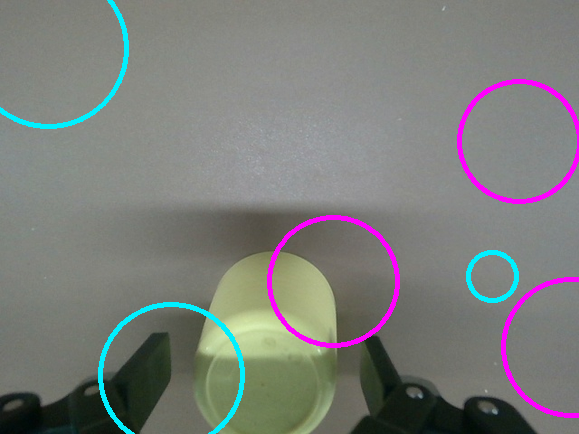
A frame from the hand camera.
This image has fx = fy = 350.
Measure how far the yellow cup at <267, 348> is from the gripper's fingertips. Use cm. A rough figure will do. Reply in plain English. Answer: Approximately 3 cm.
